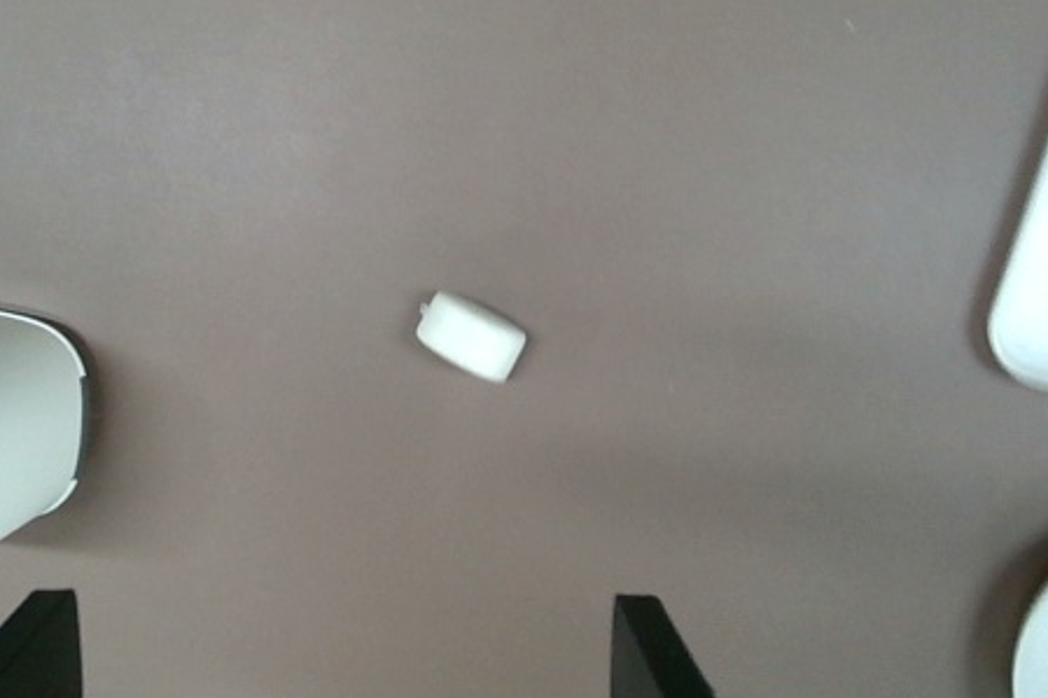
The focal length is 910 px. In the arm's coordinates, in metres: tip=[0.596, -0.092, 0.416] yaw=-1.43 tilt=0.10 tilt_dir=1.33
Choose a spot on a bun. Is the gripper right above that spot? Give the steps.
Bun: pixel (470, 337)
Going straight down, the gripper lands at: (447, 368)
Offset right in the image: about 0.015 m
Offset up in the image: about 0.023 m
Image right, in the arm's axes = (cos(yaw), sin(yaw)) = (cos(-1.43), sin(-1.43)) = (0.140, -0.990)
Image up, in the arm's axes = (-sin(yaw), cos(yaw)) = (0.990, 0.140)
Move = offset right * image right + offset up * image up = 0.015 * (0.140, -0.990) + 0.023 * (0.990, 0.140) = (0.025, -0.012) m
New position = tip + move = (0.596, -0.092) + (0.025, -0.012) = (0.621, -0.104) m
Distance to move = sqrt(0.025^2 + (-0.012)^2) = 0.028 m
Lined up (within 0.02 m)? 0.028 >= 0.02, so no
